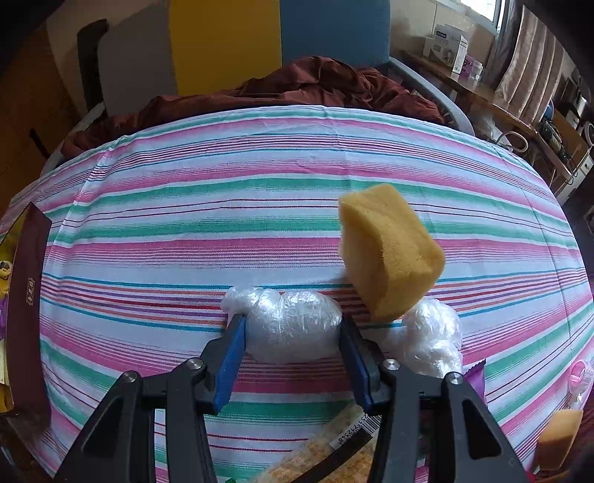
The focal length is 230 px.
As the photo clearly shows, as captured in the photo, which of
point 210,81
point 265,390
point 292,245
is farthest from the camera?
point 210,81

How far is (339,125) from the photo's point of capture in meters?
0.27

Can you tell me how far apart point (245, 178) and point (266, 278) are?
11.4cm

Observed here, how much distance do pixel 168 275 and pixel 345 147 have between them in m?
0.24

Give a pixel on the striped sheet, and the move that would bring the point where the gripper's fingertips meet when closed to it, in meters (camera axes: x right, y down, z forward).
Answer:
(223,223), offset (-0.063, -0.067, 0.066)

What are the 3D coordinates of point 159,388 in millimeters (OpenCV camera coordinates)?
(-49, 48, 62)

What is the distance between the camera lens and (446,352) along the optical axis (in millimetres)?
104

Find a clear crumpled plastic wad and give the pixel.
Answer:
(293, 327)

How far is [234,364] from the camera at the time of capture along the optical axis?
87 mm

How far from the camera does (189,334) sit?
0.493 feet

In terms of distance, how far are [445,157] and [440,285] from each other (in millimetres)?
215

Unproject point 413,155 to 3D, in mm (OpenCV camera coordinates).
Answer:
(163, -137, 250)

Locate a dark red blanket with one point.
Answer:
(297, 89)

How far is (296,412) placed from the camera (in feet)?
0.41

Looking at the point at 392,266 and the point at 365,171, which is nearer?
the point at 392,266

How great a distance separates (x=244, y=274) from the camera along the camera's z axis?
0.17m

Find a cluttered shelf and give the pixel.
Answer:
(483, 86)

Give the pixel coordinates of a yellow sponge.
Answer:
(390, 253)

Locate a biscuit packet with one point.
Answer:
(334, 453)

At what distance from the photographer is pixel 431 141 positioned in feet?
0.89

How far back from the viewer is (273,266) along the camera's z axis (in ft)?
0.58

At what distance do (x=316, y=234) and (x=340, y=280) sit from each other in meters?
0.04
